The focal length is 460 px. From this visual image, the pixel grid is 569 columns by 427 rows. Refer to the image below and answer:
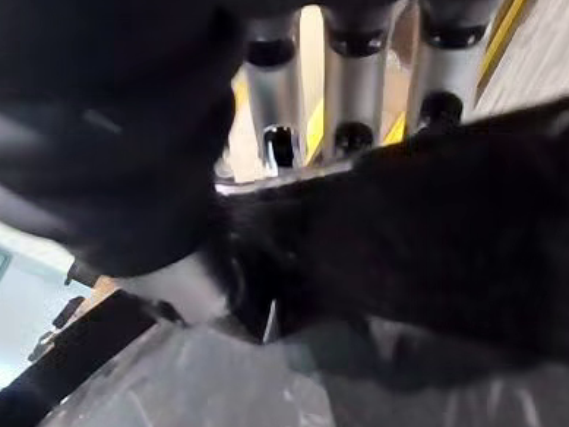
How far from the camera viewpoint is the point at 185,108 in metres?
0.07

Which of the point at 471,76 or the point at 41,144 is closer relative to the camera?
the point at 41,144

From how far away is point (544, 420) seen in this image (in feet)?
0.23

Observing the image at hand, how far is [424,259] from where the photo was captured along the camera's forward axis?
0.08 metres

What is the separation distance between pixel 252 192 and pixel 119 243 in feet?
0.10

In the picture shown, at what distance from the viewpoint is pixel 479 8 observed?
0.334 ft

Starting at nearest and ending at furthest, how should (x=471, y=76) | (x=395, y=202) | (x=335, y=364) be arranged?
(x=395, y=202)
(x=335, y=364)
(x=471, y=76)

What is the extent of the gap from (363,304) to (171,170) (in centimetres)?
5.1

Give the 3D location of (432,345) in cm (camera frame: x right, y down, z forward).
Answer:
(2.9, 2.6, 9.1)

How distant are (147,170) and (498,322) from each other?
6.5 cm

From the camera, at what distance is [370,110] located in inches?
5.36

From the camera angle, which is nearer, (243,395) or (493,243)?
(493,243)

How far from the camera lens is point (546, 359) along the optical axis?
77mm

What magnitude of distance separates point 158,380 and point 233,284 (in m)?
0.06

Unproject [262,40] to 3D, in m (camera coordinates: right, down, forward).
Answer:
(-0.006, -0.045, 0.121)

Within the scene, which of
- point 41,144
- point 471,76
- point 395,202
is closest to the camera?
point 41,144

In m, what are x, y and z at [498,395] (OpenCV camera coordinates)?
(0.036, 0.031, 0.078)

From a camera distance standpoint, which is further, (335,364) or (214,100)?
(335,364)

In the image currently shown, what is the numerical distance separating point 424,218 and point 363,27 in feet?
0.16

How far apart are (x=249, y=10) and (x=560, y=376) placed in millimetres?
77

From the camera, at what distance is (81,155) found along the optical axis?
2.52 inches

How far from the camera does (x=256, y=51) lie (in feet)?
0.41

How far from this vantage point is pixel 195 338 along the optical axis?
14.3 centimetres
